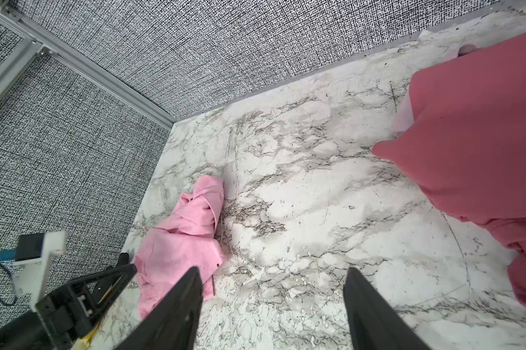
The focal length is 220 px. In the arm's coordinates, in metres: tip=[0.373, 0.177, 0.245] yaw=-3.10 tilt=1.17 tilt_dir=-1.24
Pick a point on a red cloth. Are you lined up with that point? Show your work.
Red cloth: at (496, 148)
Going straight down, the gripper lands at: (382, 303)
Gap right in the picture ≈ 0.134 m
Gap up in the picture ≈ 0.094 m
Picture right, in the arm's axes = (cos(yaw), sin(yaw)) = (cos(-3.10), sin(-3.10)) = (-0.999, -0.042)
Picture up, in the arm's axes = (-sin(yaw), cos(yaw)) = (0.042, -0.999)
Move = gap right * picture right + gap up * picture up = 0.134 * (-0.999, -0.042) + 0.094 * (0.042, -0.999) = (-0.130, -0.100) m
Target = tip + move = (0.373, 0.177) + (-0.130, -0.100) = (0.243, 0.077) m
Length of the move = sqrt((-0.130)^2 + (-0.100)^2) = 0.164 m
Lined up (within 0.02 m)? 0.164 >= 0.02, so no
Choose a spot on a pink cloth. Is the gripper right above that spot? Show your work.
Pink cloth: at (180, 245)
Going straight down, the gripper lands at: (382, 303)
Gap right in the picture ≈ -0.322 m
Gap up in the picture ≈ 0.094 m
Picture right, in the arm's axes = (cos(yaw), sin(yaw)) = (cos(-3.10), sin(-3.10)) = (-0.999, -0.042)
Picture up, in the arm's axes = (-sin(yaw), cos(yaw)) = (0.042, -0.999)
Move = gap right * picture right + gap up * picture up = -0.322 * (-0.999, -0.042) + 0.094 * (0.042, -0.999) = (0.326, -0.080) m
Target = tip + move = (0.373, 0.177) + (0.326, -0.080) = (0.699, 0.097) m
Length of the move = sqrt(0.326^2 + (-0.080)^2) = 0.336 m
Lined up (within 0.02 m)? 0.336 >= 0.02, so no
